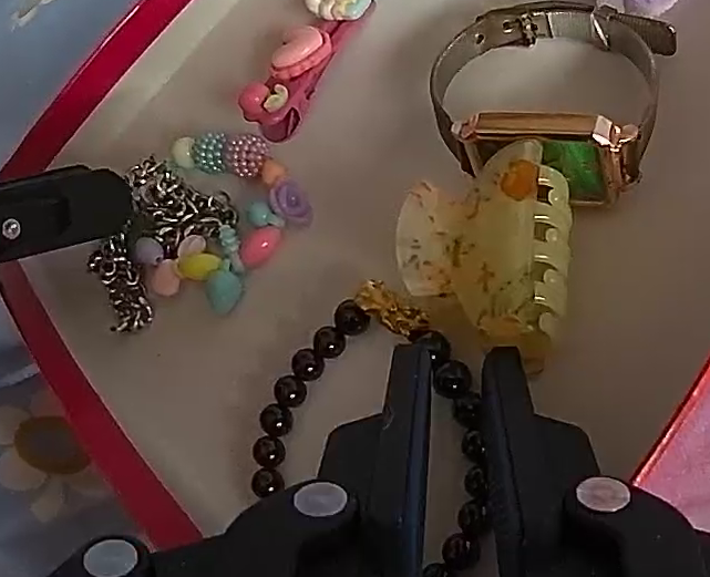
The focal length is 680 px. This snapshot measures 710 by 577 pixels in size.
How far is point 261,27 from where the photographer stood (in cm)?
22.3

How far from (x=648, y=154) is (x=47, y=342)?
0.17m

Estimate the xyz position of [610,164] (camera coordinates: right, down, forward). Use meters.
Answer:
(0.053, -0.025, 0.132)

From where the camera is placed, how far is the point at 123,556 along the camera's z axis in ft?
0.24

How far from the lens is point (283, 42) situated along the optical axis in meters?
0.21

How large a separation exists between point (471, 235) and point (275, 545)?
78 mm

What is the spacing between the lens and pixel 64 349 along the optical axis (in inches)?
7.27

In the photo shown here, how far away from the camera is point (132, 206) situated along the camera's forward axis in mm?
186

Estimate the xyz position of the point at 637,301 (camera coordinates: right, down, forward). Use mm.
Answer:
(58, 4, 131)

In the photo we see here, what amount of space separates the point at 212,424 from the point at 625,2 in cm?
15.3

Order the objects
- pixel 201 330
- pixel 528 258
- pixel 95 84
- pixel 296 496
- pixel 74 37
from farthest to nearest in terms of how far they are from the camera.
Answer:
pixel 74 37, pixel 95 84, pixel 201 330, pixel 528 258, pixel 296 496

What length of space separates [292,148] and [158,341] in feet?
0.22

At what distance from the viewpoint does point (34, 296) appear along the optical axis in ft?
0.67

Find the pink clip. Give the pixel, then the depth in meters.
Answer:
(300,73), 0.194 meters

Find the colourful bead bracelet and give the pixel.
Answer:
(234, 234)

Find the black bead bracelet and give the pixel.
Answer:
(294, 392)

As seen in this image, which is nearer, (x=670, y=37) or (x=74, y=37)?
(x=670, y=37)

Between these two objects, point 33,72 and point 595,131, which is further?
point 33,72

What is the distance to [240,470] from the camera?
0.16 m

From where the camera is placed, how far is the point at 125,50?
0.22 metres

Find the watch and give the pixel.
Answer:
(555, 106)
